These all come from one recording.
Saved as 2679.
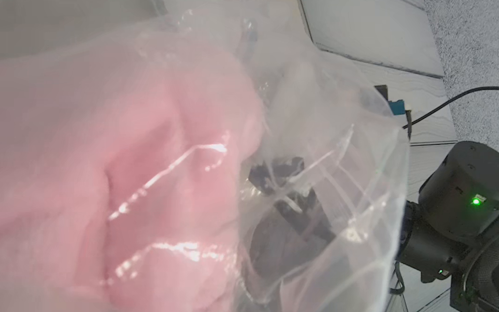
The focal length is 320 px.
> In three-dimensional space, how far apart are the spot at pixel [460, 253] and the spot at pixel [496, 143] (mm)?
In the real scene, the spot at pixel [460, 253] and the spot at pixel [496, 143] are separated by 436 mm, point to point.
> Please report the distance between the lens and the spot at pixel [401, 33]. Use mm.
The range from the camera to the spot at pixel [401, 33] is 604 mm.
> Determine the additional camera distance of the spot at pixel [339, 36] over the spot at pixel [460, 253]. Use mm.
Measured from the camera, the spot at pixel [339, 36] sits behind the spot at pixel [460, 253] by 374 mm.
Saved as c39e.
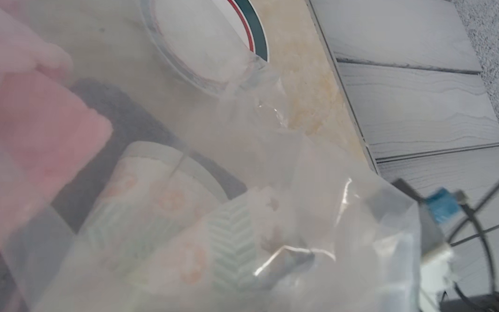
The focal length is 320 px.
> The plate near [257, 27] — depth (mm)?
The distance from the camera to the plate near [257, 27] comes out to 438 mm.
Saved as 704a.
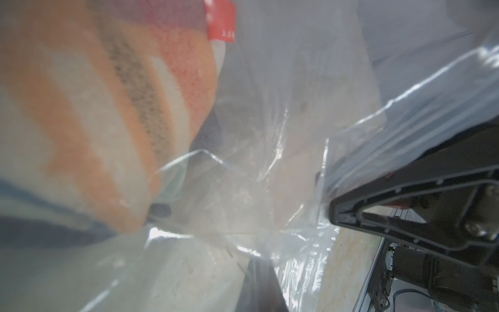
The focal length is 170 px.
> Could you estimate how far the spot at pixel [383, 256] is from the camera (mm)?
The z-distance from the camera to the spot at pixel [383, 256] is 362 mm.
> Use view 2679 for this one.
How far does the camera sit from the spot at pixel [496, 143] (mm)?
The distance between the lens and the spot at pixel [496, 143] is 581 mm.
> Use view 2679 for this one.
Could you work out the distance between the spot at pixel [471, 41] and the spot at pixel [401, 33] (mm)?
Straight-line distance, the spot at pixel [471, 41] to the spot at pixel [401, 33]: 127 mm.
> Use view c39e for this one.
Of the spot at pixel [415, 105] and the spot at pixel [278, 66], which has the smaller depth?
In the depth comparison of the spot at pixel [415, 105] and the spot at pixel [278, 66], the closer one is the spot at pixel [278, 66].
